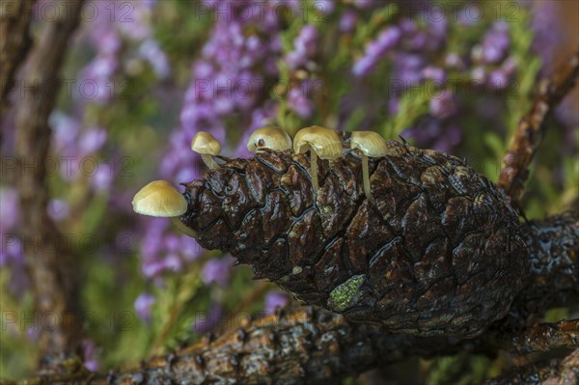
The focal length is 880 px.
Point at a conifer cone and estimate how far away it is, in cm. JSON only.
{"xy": [374, 240], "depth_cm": 12.9}
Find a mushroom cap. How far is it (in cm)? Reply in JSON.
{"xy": [159, 200], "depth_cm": 11.9}
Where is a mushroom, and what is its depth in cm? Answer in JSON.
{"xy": [368, 150], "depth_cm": 12.5}
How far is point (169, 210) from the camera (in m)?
0.118
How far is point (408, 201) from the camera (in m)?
0.131
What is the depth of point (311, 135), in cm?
12.4
